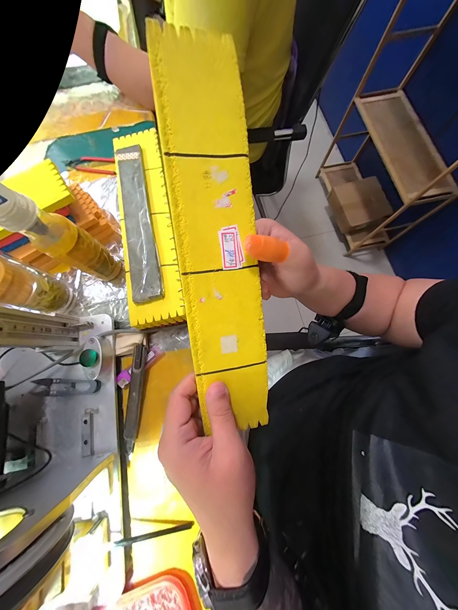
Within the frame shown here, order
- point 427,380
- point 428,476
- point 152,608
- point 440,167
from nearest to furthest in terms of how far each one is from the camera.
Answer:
point 428,476
point 427,380
point 152,608
point 440,167

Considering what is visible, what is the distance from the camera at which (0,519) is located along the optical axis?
169 mm

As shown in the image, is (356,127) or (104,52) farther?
(356,127)

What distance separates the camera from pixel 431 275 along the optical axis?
1.17m

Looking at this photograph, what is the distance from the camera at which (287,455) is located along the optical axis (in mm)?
289

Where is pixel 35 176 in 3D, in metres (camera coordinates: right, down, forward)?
(-0.285, -0.190, 0.290)

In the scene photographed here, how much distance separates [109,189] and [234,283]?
15.23 inches

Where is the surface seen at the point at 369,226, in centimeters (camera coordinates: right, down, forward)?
(78.5, -43.9, 109.4)

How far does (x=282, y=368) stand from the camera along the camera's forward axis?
0.44m

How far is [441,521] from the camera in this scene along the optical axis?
0.14 m

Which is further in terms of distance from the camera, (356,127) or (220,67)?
(356,127)

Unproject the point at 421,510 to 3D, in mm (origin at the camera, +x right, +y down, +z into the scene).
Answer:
(151, 162, 155)

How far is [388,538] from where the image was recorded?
0.526ft

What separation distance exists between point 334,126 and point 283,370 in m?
2.05

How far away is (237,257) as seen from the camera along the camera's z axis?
0.597 ft

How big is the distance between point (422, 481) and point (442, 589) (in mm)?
58

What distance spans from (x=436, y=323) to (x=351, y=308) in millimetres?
86

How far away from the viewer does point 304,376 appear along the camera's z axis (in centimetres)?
36.4

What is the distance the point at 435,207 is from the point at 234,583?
4.386ft

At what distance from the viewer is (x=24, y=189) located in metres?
0.28

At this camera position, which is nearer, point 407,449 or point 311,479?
point 407,449

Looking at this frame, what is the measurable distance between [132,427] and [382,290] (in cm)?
43.6

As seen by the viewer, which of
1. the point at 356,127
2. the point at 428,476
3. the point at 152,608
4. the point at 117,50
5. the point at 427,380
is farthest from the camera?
the point at 356,127
